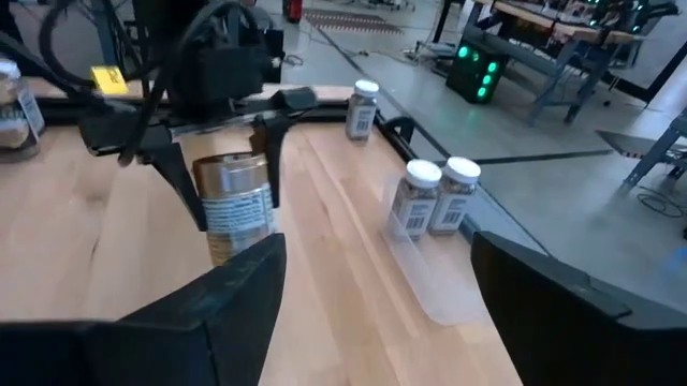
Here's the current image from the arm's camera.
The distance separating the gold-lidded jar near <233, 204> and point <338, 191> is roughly 30.2 cm.
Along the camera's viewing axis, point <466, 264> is 47.3 cm out.
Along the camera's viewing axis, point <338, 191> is 55.7 cm out.
